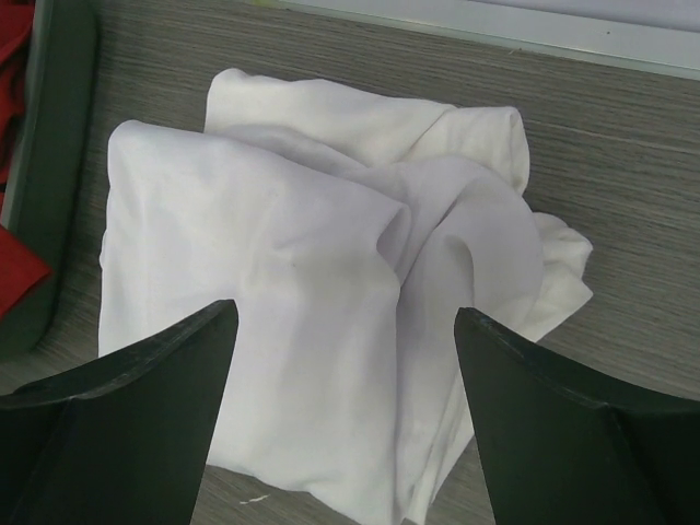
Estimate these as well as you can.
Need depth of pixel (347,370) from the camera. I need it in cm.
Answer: 19.9 cm.
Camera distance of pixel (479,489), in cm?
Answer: 23.9 cm.
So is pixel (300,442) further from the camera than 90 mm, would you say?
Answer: Yes.
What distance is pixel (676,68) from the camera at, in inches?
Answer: 9.2 in.
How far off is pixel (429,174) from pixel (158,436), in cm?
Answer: 16.8 cm.
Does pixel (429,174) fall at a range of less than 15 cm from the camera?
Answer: No.
